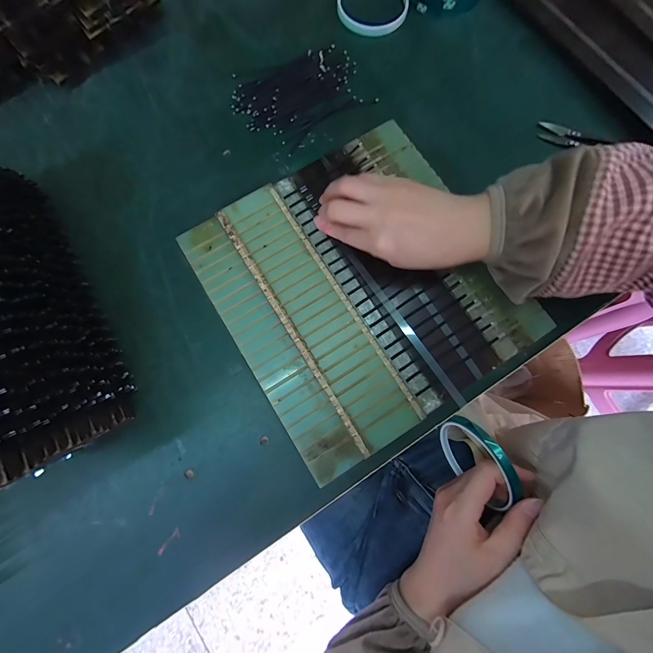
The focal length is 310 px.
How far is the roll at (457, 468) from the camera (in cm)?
28.3
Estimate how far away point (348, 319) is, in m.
0.29
